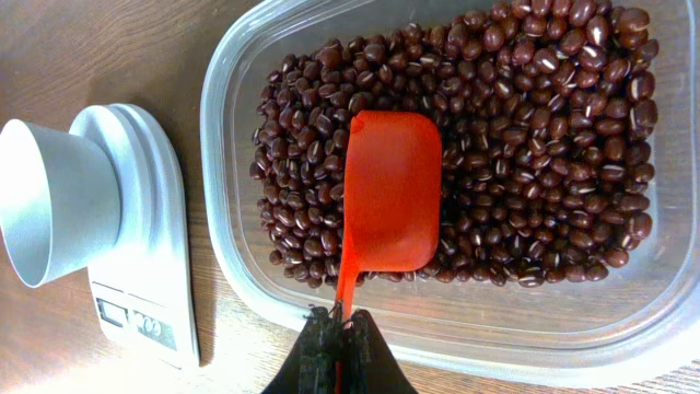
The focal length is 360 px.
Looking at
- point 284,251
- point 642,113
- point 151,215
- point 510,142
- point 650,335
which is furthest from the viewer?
point 151,215

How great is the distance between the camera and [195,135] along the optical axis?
0.901ft

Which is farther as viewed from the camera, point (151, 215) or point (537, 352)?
point (151, 215)

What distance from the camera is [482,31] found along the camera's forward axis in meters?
0.114

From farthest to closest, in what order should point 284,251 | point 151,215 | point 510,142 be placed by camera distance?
point 151,215 → point 284,251 → point 510,142

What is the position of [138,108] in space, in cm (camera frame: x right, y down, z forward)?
(-16.9, -7.1, 28.6)

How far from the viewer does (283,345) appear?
9.29 inches

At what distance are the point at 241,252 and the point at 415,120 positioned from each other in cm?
8.6

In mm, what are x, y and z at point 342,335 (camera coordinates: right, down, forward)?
(-1, 32, 80)

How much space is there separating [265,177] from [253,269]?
0.040 meters

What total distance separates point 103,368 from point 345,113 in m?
0.454

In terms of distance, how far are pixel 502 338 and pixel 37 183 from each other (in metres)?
0.366

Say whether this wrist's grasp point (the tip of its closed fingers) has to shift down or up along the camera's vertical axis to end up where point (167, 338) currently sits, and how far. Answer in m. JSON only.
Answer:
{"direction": "down", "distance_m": 0.080}

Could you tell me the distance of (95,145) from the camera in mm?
266

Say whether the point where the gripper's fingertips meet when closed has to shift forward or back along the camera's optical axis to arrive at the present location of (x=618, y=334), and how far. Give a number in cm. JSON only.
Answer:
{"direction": "back", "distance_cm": 1.8}

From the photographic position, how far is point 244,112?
14.9 centimetres

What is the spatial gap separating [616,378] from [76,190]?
29.0 cm

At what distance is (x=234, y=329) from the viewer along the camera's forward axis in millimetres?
264

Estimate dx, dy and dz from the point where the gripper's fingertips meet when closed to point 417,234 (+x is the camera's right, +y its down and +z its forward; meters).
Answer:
(0.022, -0.023, 0.013)

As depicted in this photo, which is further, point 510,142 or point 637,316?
point 510,142

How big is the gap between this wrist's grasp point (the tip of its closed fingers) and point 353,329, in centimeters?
1.7

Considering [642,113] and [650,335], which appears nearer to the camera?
[650,335]

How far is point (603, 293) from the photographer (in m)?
0.134

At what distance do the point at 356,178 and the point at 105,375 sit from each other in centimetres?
46.0

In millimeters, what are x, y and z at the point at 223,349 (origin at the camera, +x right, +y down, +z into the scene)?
(-95, 119, 274)

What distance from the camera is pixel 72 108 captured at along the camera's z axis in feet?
1.327

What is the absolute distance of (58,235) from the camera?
226mm
